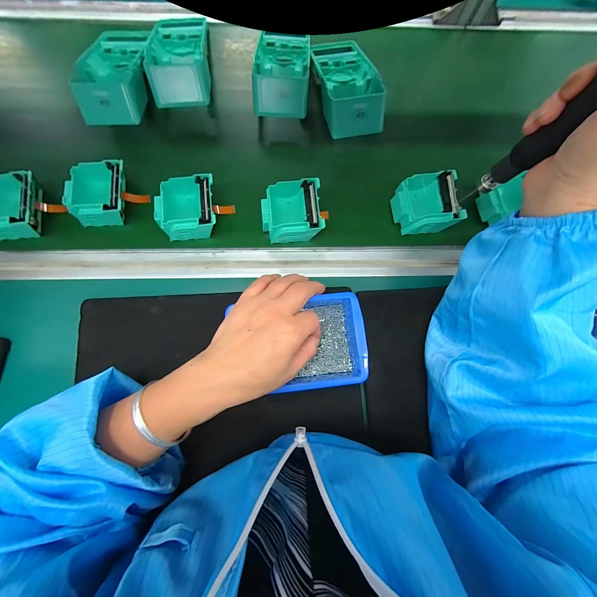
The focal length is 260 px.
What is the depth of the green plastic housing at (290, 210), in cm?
35.1
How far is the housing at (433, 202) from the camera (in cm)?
35.6
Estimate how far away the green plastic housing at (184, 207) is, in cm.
34.8
